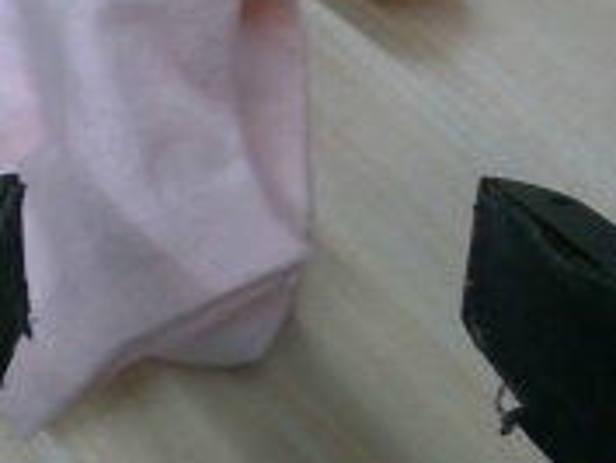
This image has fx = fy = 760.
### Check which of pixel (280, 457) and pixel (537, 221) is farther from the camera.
Pixel (280, 457)

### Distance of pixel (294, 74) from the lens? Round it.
6 inches

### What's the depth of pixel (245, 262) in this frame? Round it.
5 inches

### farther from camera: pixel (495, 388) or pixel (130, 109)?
Pixel (495, 388)

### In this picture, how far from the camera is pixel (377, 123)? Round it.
6 inches

